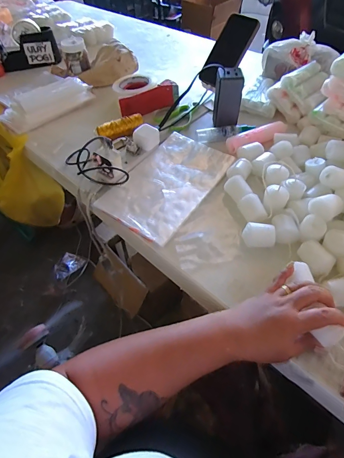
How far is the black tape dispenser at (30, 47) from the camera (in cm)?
99.4
